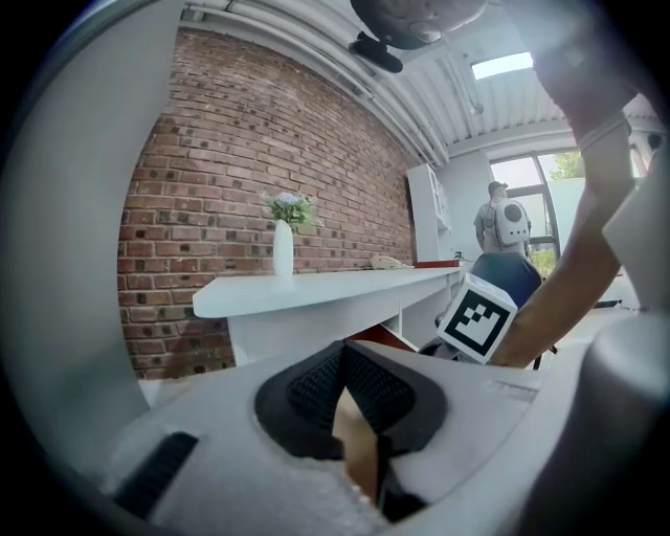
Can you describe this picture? A fisheye view past a dark gripper shows a bright room with a brick wall, a white counter with a vase of flowers, someone's arm close by, and a person standing near the windows.
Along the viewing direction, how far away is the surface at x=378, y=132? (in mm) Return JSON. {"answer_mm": 1411}
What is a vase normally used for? Holding flowers
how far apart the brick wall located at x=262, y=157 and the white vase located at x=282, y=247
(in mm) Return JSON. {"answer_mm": 521}
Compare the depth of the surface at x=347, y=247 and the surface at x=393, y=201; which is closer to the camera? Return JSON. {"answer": "surface at x=347, y=247"}
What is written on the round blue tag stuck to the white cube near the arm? No round blue tag; it's a square black-and-white marker.
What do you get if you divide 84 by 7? Dividing 84 by 7 gives 12.
